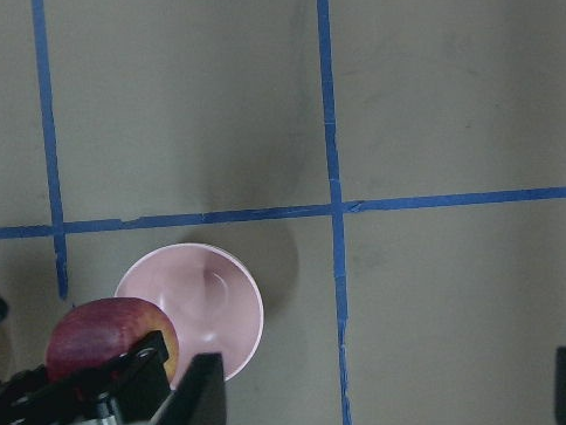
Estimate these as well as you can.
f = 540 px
Ignoring left-right and up-down, how far ahead of the fingers along the approach axis is the bowl at pixel 207,293 in cm? Digits only. 31.4
How far away along the pointing direction is the apple at pixel 101,329 from the gripper fingertips in cm? Digits only. 16.9
Could you tell me how far to the left or right the apple at pixel 101,329 is from the fingers in cm? left: 16.6
Gripper needs to go left or right to reach the bowl at pixel 207,293? left
